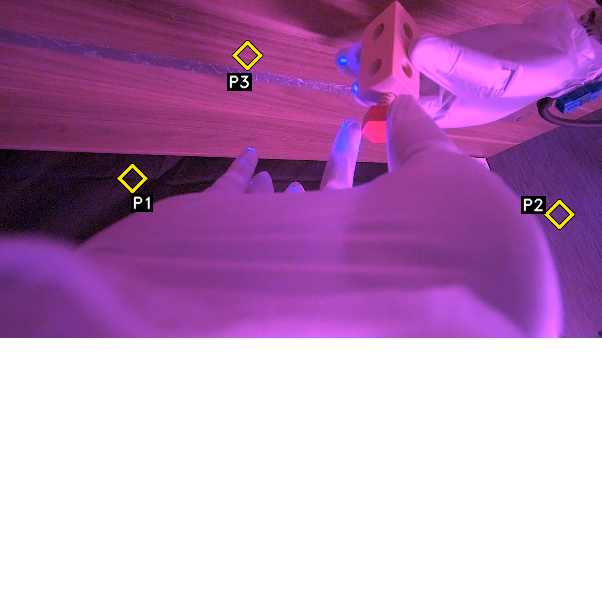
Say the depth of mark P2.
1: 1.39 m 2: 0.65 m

1

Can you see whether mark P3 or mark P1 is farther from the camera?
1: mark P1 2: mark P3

1

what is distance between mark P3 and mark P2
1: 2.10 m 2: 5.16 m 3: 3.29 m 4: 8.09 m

1

